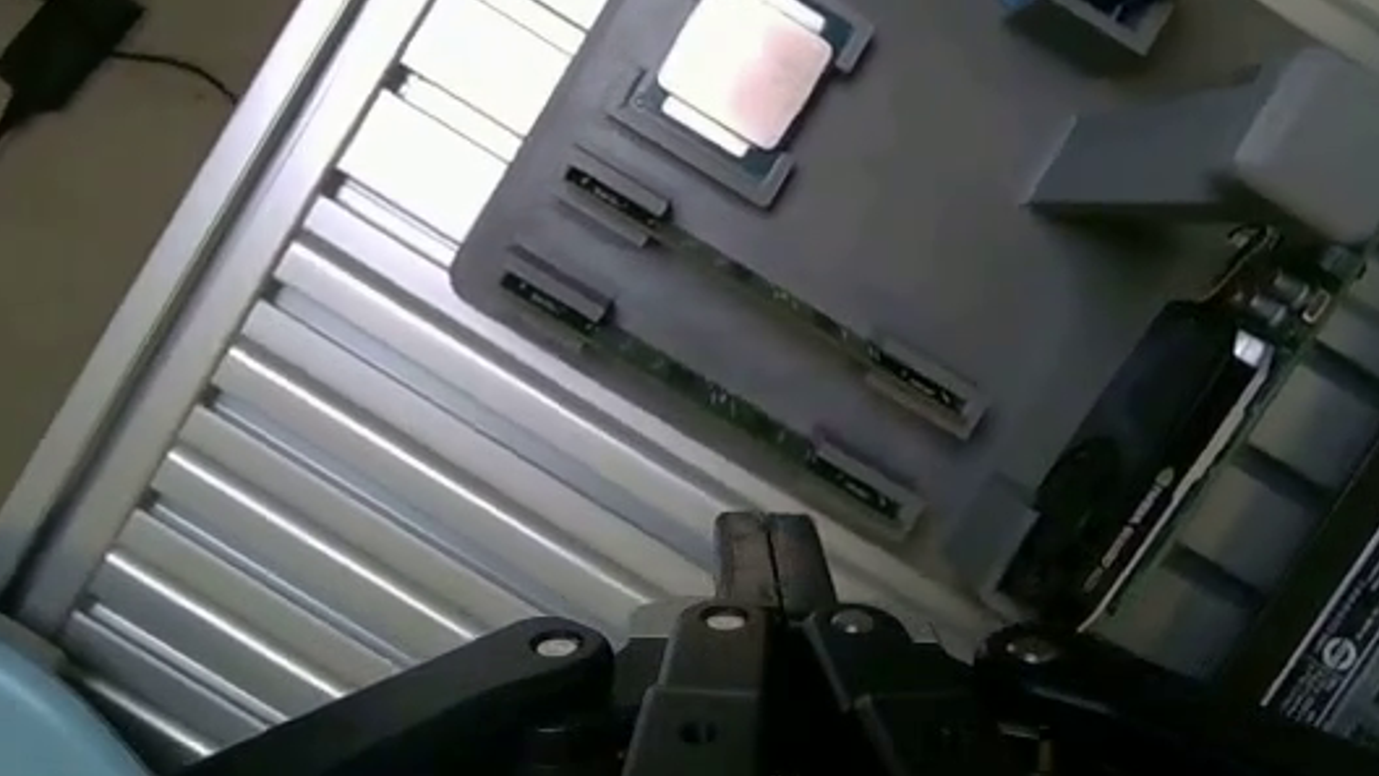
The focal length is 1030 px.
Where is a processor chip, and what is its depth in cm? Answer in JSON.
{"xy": [745, 64], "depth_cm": 30.4}
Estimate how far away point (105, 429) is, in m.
0.332
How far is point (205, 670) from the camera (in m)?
0.336
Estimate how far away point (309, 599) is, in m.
0.335
